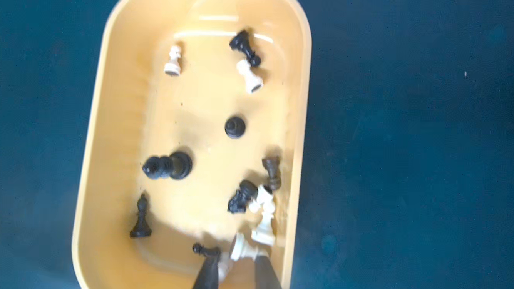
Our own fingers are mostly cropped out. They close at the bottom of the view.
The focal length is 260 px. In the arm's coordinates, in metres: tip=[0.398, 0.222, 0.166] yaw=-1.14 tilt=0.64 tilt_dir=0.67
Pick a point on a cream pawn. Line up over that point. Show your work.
Cream pawn: pixel (243, 248)
Going straight down, the gripper lands at: (256, 213)
Offset right in the picture ≈ -0.011 m
Offset up in the picture ≈ -0.027 m
Picture right, in the arm's axes = (cos(yaw), sin(yaw)) = (cos(-1.14), sin(-1.14)) = (0.418, -0.909)
Picture up, in the arm's axes = (-sin(yaw), cos(yaw)) = (0.909, 0.418)
Move = offset right × picture right + offset up × picture up = -0.011 × (0.418, -0.909) + (-0.027) × (0.909, 0.418) = (-0.029, -0.001) m
New position = tip + move = (0.398, 0.222) + (-0.029, -0.001) = (0.369, 0.221) m
Length of the move = √((-0.029)² + (-0.001)²) = 0.029 m
Lined up to begin with (within 0.02 m)? 0.029 ≥ 0.02, so no
